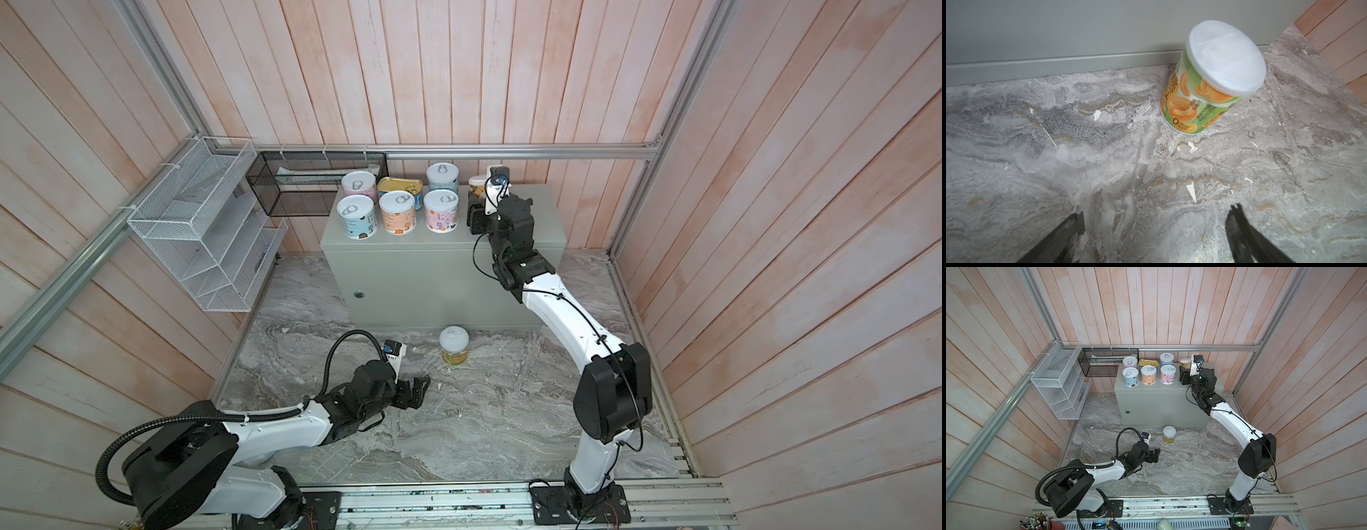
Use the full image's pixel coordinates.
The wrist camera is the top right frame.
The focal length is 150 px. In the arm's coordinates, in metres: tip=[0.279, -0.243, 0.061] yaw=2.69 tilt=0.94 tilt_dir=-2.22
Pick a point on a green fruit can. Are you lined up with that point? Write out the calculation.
Green fruit can: pixel (1203, 91)
Spot straight below the gripper: (1136, 218)
Error right in the image ≈ 0.041 m
Error up in the image ≈ 0.091 m
Image right, in the arm's axes = (cos(yaw), sin(yaw)) = (cos(2.69), sin(2.69)) = (-0.900, 0.436)
Image up, in the arm's axes = (-sin(yaw), cos(yaw)) = (-0.436, -0.900)
Move = error right × image right + error up × image up = 0.041 × (-0.900, 0.436) + 0.091 × (-0.436, -0.900) = (-0.077, -0.064) m
Goal = tip + move = (0.279, -0.243) + (-0.077, -0.064) = (0.202, -0.307) m
Length of the move = √((-0.077)² + (-0.064)²) = 0.100 m
Lined up (within 0.02 m)? 0.100 ≥ 0.02, so no
